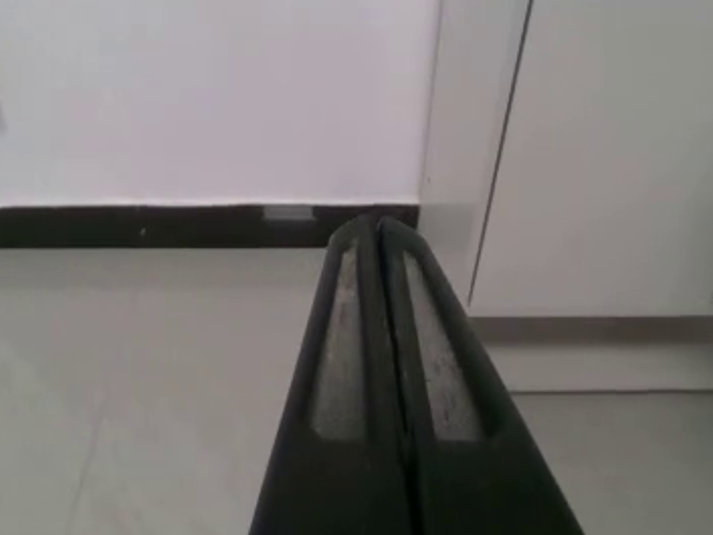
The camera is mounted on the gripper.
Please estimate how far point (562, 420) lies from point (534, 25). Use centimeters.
40.2
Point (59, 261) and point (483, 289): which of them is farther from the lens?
point (59, 261)
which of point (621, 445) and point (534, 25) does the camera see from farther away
point (621, 445)
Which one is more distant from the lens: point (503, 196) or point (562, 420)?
point (562, 420)
